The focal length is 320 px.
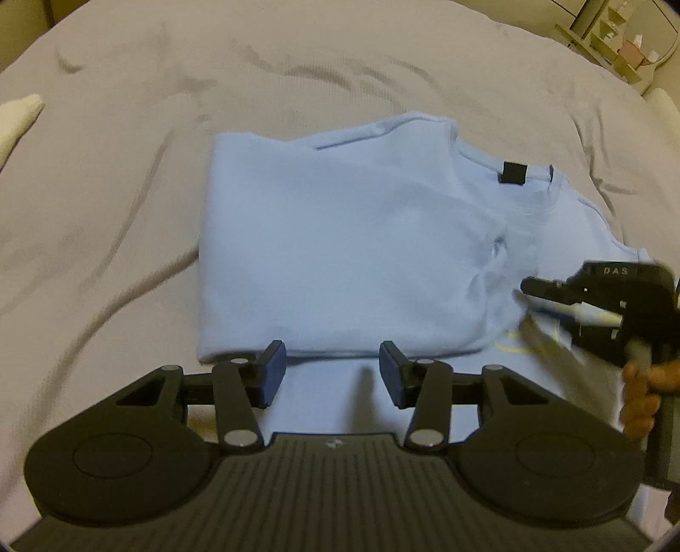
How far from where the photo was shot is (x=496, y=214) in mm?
299

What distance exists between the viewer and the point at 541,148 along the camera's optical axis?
0.391 m

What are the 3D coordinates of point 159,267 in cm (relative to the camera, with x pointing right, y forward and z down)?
(-12.8, 20.3, -0.8)

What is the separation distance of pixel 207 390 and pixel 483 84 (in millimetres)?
556

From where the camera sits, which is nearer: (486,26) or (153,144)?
(153,144)

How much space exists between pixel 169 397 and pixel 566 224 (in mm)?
428

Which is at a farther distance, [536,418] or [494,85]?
[494,85]

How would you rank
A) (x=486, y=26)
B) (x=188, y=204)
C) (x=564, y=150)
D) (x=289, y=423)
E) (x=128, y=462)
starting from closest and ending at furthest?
1. (x=128, y=462)
2. (x=289, y=423)
3. (x=188, y=204)
4. (x=564, y=150)
5. (x=486, y=26)

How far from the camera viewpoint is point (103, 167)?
0.720 feet

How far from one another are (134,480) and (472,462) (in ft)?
0.224

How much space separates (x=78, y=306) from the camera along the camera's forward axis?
6.91 inches

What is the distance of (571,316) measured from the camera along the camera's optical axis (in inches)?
8.69

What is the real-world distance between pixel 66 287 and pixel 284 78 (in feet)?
1.002

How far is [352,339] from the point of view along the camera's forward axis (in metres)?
0.202

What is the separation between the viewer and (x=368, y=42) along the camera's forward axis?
0.389 metres

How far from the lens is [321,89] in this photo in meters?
0.316

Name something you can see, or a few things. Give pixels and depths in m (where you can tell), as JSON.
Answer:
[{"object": "grey bed", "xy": [127, 127], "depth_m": 0.240}, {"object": "folded cream cloth", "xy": [16, 119]}, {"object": "light blue sweatshirt", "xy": [340, 263]}, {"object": "mirror", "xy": [629, 35]}, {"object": "black neck tag", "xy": [513, 173], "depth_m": 0.319}]

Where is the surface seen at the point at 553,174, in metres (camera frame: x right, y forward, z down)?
(0.301, 0.360, -0.147)
